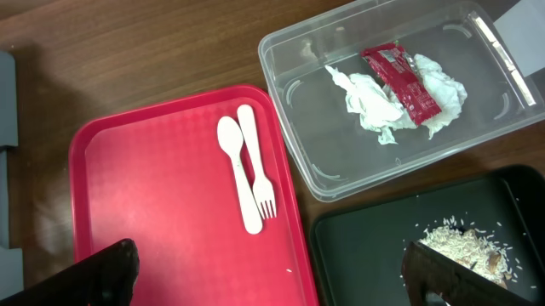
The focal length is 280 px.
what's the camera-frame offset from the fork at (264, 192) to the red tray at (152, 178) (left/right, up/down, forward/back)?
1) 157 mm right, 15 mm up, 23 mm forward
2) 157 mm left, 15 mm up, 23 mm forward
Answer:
2
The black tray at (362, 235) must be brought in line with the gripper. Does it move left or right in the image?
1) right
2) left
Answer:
2
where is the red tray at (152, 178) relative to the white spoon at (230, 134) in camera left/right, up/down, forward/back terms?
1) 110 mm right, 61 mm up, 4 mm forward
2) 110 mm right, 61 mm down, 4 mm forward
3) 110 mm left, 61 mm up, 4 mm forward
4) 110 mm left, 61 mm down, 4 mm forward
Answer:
4
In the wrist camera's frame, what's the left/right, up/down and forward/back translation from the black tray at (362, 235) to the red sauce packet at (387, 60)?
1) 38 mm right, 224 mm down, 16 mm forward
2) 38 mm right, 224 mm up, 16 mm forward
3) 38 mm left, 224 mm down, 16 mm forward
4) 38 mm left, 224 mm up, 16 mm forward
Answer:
2
